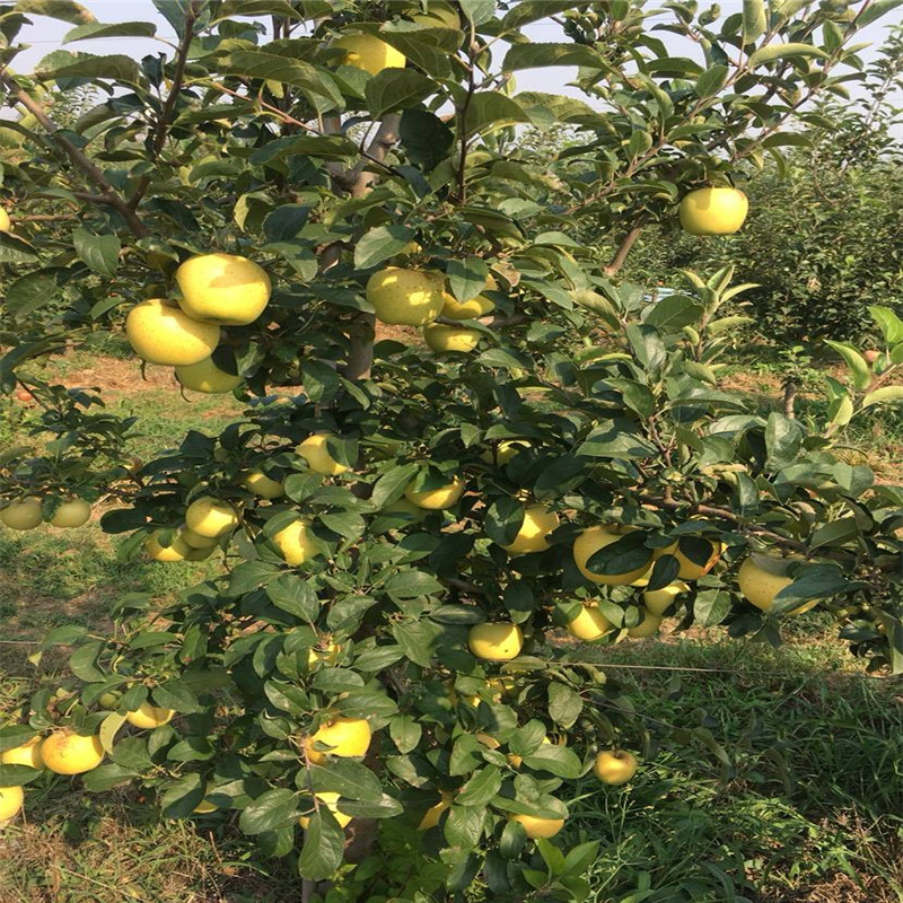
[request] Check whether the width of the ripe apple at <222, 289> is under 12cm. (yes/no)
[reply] yes
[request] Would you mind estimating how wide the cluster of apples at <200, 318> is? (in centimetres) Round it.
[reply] 12cm
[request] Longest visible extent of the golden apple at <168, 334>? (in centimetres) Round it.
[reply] 8cm
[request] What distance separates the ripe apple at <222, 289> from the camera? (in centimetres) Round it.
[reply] 104cm
